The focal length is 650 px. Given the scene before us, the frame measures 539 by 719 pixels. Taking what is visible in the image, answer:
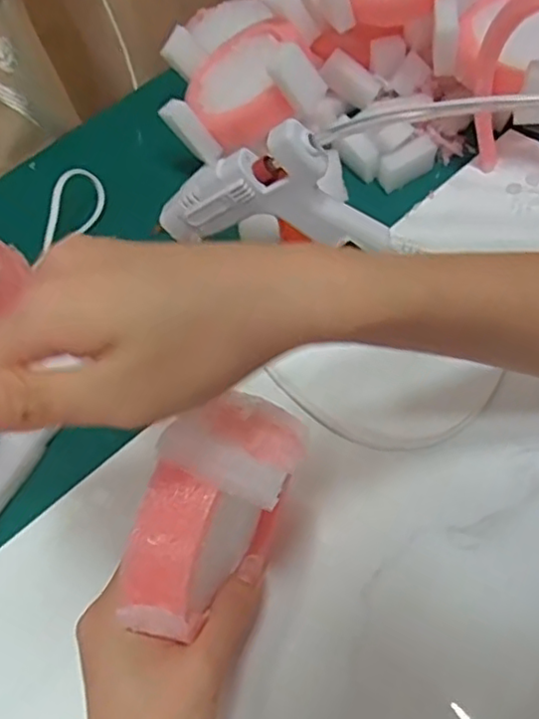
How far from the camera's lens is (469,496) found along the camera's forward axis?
12.91 inches

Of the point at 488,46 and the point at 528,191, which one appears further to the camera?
the point at 528,191

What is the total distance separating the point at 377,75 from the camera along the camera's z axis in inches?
19.62

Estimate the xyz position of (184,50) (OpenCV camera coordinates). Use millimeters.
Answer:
(-64, -241, 513)

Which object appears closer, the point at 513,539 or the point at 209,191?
the point at 513,539

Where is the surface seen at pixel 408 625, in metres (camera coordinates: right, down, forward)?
(0.067, 0.127, 0.303)

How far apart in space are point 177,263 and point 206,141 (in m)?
0.316

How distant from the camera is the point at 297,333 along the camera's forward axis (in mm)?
196

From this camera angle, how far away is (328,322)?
198mm

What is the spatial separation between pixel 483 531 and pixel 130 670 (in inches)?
6.98

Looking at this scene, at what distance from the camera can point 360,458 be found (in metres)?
0.350

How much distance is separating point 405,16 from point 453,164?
10.8cm

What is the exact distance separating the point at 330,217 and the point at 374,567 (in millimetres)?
205

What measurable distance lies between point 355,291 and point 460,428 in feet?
0.592

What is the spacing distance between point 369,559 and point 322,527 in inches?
1.14

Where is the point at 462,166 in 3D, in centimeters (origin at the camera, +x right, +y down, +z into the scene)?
(14.6, -14.4, 47.4)

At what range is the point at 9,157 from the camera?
562 mm

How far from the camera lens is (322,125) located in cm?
50.3

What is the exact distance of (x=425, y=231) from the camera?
0.433 metres

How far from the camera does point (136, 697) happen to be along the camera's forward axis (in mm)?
246

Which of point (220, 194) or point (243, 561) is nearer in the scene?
point (243, 561)

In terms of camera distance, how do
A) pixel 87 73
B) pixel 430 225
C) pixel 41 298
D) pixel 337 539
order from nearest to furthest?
pixel 41 298 → pixel 337 539 → pixel 430 225 → pixel 87 73

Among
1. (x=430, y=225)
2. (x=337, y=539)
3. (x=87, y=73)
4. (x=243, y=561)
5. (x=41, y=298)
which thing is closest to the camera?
(x=41, y=298)
